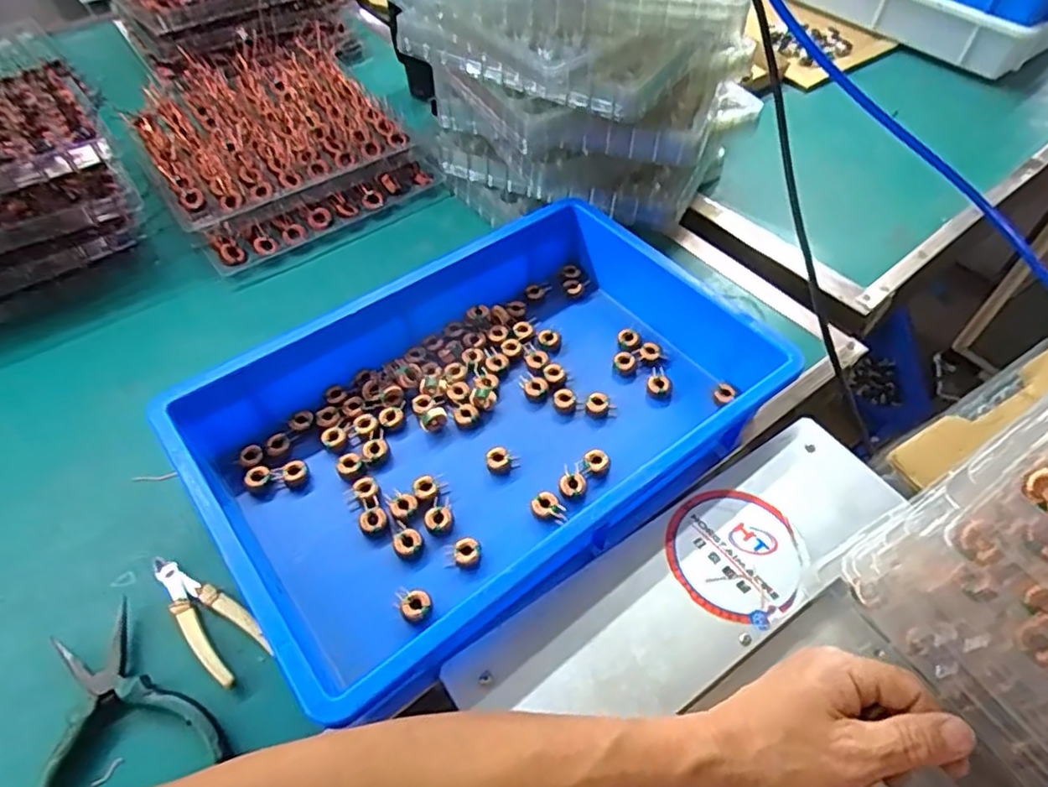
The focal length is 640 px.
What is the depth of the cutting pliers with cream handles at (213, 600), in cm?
46.5
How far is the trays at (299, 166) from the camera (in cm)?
80.5
